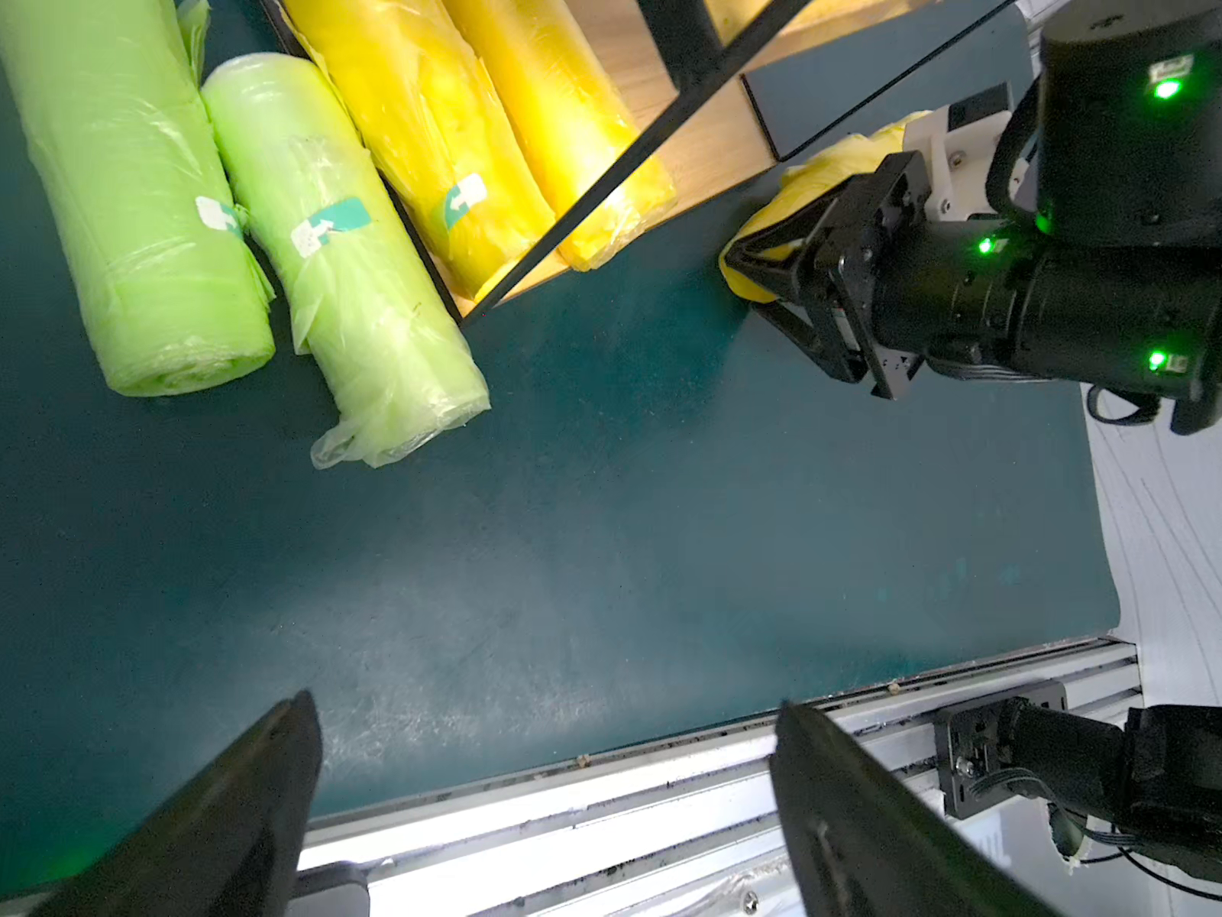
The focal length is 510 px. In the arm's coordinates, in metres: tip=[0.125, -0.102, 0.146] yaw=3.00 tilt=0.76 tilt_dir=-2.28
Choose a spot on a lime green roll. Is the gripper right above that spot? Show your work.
Lime green roll: pixel (121, 141)
Going straight down, the gripper lands at: (398, 615)
Gap right in the image ~ -0.096 m
Gap up in the image ~ 0.143 m
Image right, in the arm's axes = (cos(yaw), sin(yaw)) = (cos(3.00), sin(3.00)) = (-0.990, 0.141)
Image up, in the arm's axes = (-sin(yaw), cos(yaw)) = (-0.141, -0.990)
Move = gap right * image right + gap up * image up = -0.096 * (-0.990, 0.141) + 0.143 * (-0.141, -0.990) = (0.075, -0.155) m
Goal = tip + move = (0.125, -0.102) + (0.075, -0.155) = (0.200, -0.257) m
Distance to move = sqrt(0.075**2 + (-0.155)**2) = 0.172 m
Lined up (within 0.02 m)? 0.172 >= 0.02, so no
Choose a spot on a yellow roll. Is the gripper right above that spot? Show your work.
Yellow roll: pixel (568, 112)
Going straight down, the gripper lands at: (398, 615)
Gap right in the image ~ 0.049 m
Gap up in the image ~ 0.192 m
Image right, in the arm's axes = (cos(yaw), sin(yaw)) = (cos(3.00), sin(3.00)) = (-0.990, 0.141)
Image up, in the arm's axes = (-sin(yaw), cos(yaw)) = (-0.141, -0.990)
Move = gap right * image right + gap up * image up = 0.049 * (-0.990, 0.141) + 0.192 * (-0.141, -0.990) = (-0.076, -0.183) m
Goal = tip + move = (0.125, -0.102) + (-0.076, -0.183) = (0.049, -0.285) m
Distance to move = sqrt((-0.076)**2 + (-0.183)**2) = 0.198 m
Lined up (within 0.02 m)? 0.198 >= 0.02, so no
